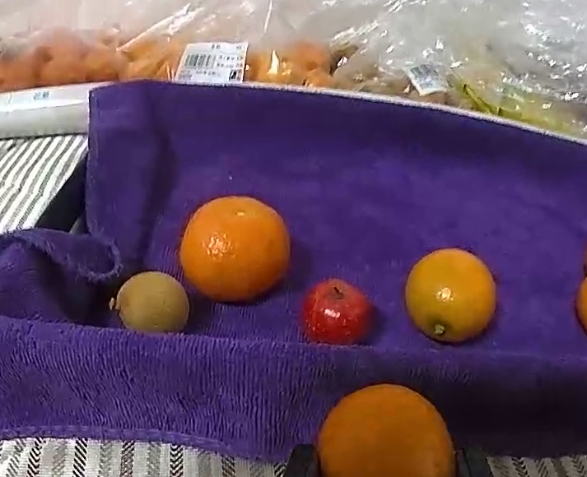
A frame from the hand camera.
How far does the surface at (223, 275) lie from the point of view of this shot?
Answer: About 17.5 centimetres.
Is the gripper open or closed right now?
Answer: Closed around an orange fruit
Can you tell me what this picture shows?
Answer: Several small round fruits in orange, red and tan sit on a purple towel, with another orange one held by a gripper at the bottom and clear plastic bags of produce behind.
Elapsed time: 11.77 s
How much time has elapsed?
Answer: The elapsed time is 11.77 s.
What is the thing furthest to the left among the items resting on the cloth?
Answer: It's a small, round, tan fruit that looks like a little kiwi.
